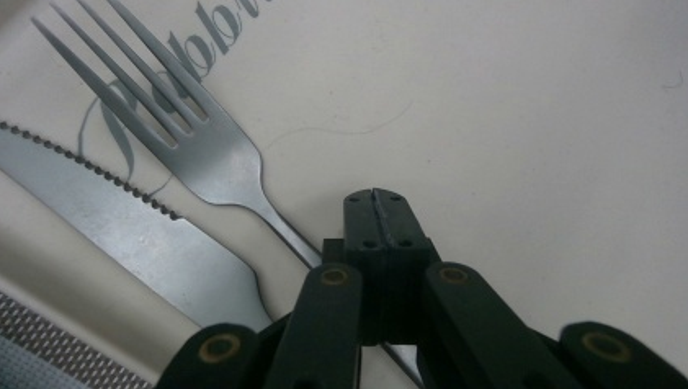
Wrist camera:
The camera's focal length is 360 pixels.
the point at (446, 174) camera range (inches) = 4.8
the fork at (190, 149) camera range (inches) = 4.3
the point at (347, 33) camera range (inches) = 4.8
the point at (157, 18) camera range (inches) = 4.4
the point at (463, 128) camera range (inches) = 4.9
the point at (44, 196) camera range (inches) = 4.0
